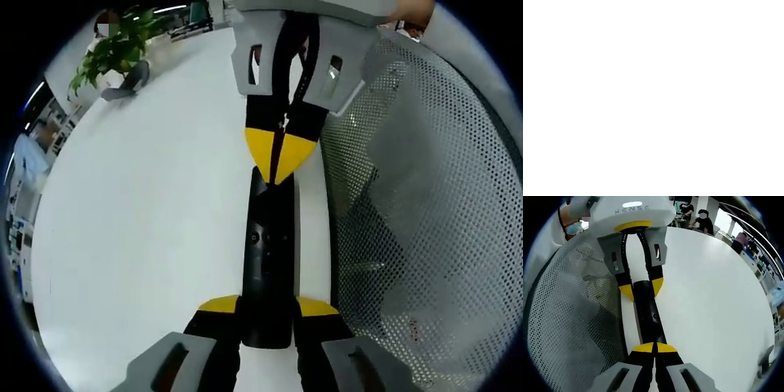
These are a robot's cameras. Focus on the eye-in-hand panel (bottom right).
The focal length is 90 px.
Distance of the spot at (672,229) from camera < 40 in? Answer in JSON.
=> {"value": true}
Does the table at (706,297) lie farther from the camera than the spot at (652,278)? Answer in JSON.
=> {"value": true}
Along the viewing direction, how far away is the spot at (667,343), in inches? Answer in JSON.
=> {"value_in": 5.4}
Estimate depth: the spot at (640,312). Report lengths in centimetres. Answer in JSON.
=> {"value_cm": 16.0}
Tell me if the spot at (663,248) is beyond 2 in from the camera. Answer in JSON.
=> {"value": true}
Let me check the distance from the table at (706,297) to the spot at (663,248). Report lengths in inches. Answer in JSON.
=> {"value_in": 6.2}
